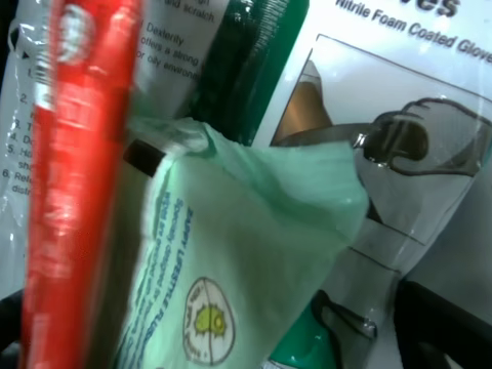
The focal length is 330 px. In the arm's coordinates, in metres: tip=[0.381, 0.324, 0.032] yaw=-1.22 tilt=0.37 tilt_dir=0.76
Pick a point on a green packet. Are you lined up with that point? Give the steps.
Green packet: at (254, 213)
Where the gripper would land: (219, 302)
Offset right in the picture: about 0.010 m
Offset up in the picture: about 0.031 m
Picture right, in the arm's axes = (cos(yaw), sin(yaw)) = (cos(-1.22), sin(-1.22)) = (0.344, -0.939)
Picture up, in the arm's axes = (-sin(yaw), cos(yaw)) = (0.939, 0.344)
Move = offset right * picture right + offset up * picture up = 0.010 * (0.344, -0.939) + 0.031 * (0.939, 0.344) = (0.033, 0.001) m
New position = tip + move = (0.381, 0.324) + (0.033, 0.001) = (0.414, 0.325) m
Distance to move = sqrt(0.033^2 + 0.001^2) = 0.033 m
Lined up (within 0.02 m)? 0.033 >= 0.02, so no
